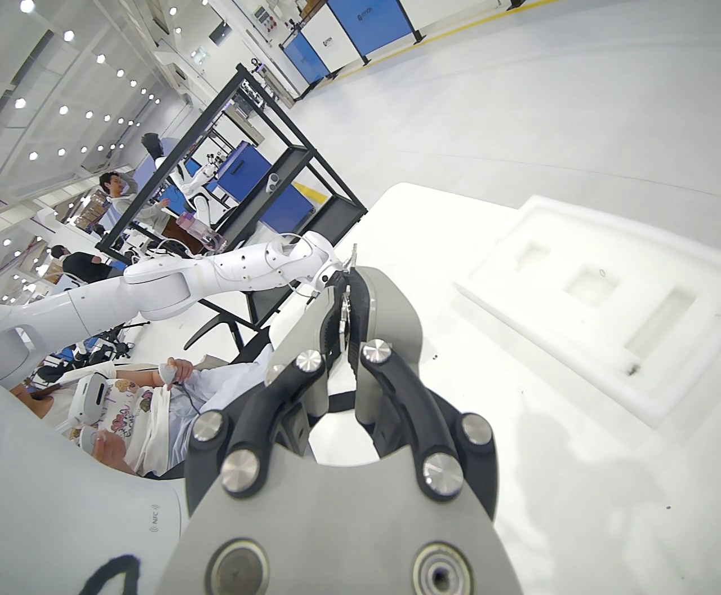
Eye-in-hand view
Q: Looking at this photo, what's the depth of the surface at (267, 316) (m)? Just the number.
A: 1.30
Q: I need to know which is nearer the camera, the surface at (130, 498) or the surface at (174, 346).
A: surface at (130, 498)
Q: Camera-to-surface at (275, 568) range (m)? Just the number.
A: 0.04
Q: If I'm looking through this camera, how far away is the surface at (108, 96) (m)? Just the number.
A: 4.83
Q: How far into the scene is the surface at (505, 494), counting from the camera (m)? Just the number.
A: 0.31
